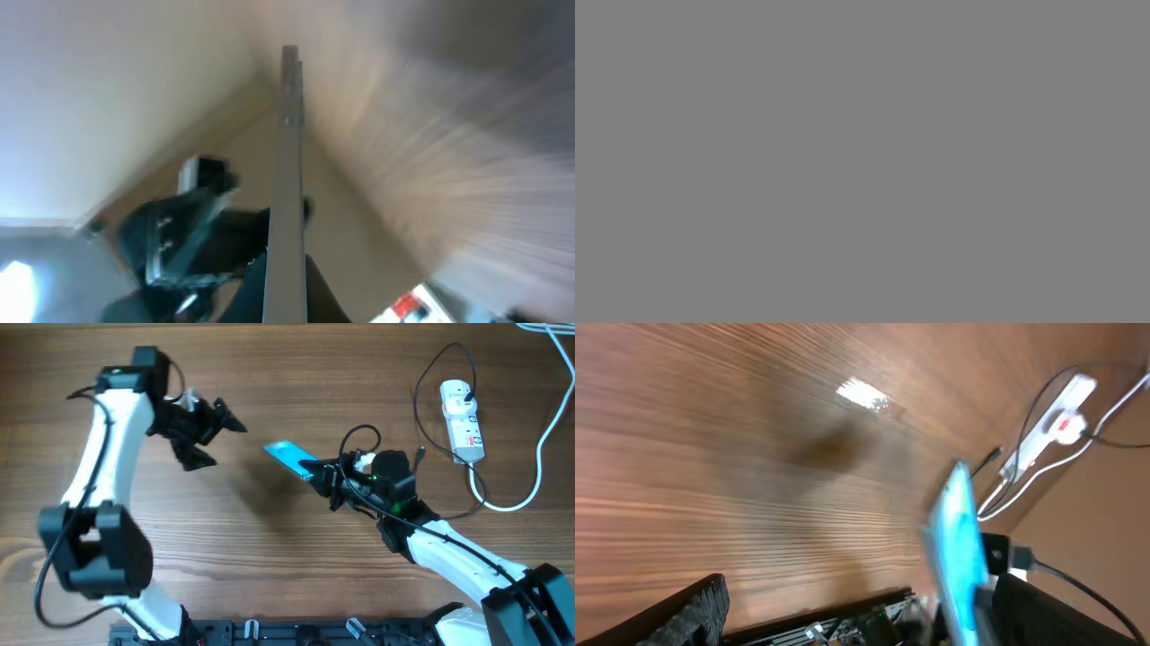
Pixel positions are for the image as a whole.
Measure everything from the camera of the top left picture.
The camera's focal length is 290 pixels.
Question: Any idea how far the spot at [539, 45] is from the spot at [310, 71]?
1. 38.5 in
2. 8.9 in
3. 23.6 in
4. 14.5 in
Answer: 4

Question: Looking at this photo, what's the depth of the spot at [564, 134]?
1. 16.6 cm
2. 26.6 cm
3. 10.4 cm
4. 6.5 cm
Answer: 1

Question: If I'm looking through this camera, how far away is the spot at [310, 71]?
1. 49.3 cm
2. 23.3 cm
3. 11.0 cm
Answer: 1

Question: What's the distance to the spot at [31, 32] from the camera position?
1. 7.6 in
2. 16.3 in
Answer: 2

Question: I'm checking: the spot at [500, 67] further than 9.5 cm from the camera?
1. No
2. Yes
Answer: 2

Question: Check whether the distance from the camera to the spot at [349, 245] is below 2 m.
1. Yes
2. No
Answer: 1

